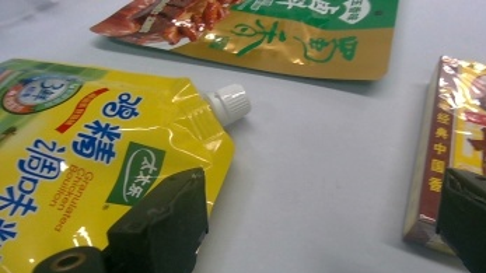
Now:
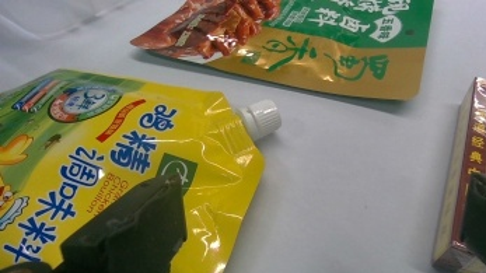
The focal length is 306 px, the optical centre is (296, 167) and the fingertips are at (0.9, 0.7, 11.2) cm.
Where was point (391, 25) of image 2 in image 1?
[360, 7]
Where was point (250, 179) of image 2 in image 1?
[220, 165]
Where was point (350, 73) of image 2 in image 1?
[320, 55]
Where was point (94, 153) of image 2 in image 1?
[54, 145]
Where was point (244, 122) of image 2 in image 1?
[212, 107]
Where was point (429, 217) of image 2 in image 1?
[399, 194]
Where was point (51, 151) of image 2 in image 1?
[6, 145]
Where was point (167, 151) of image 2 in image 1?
[133, 140]
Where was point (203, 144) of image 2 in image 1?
[171, 132]
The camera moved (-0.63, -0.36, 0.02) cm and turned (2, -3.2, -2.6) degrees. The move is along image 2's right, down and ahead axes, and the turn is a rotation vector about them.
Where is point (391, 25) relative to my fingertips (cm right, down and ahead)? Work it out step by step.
In image 1: (360, 7)
Lens distortion: small
Corrected for the turn = (360, 7) rotated by (-2, 3.2, 2.6) degrees = (384, 22)
Disparity in x = 384 - 391 = -7 px, too small to triangulate
Depth: about 25.0 cm
Right of the camera = (x - centre x) * depth / focal length = (391 - 296) * 25.0 / 306 = 7.8 cm
Down from the camera = (y - centre y) * depth / focal length = (25 - 167) * 25.0 / 306 = -11.6 cm
Offset = (right, down, depth) - fingertips = (7.8, -11.6, 25.0) - (0.9, 0.7, 11.2) = (6.9, -12.3, 13.8) cm
Between the fingers? no
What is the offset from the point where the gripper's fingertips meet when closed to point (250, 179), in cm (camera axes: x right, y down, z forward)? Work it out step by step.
In image 1: (220, 165)
Lens distortion: small
Corrected for the turn = (220, 165) rotated by (-2, 3.2, 2.6) degrees = (238, 173)
Disparity in x = 238 - 250 = -12 px
Pixels from centre = 238 - 296 = -58 px
Depth = (focal length * move right - pixels from centre * move ahead) / disparity = (306 * (-0.63) - (-58) * 0.02) / (-12) = (-192.78 - (-1.16)) / (-12) = -191.62 / (-12) = 16.0 cm
Right of the camera = (x - centre x) * depth / focal length = (250 - 296) * 16.0 / 306 = -2.4 cm
Down from the camera = (y - centre y) * depth / focal length = (179 - 167) * 16.0 / 306 = 0.6 cm
Offset = (right, down, depth) - fingertips = (-2.4, 0.6, 16.0) - (0.9, 0.7, 11.2) = (-3.3, -0.1, 4.8) cm
Between the fingers? no
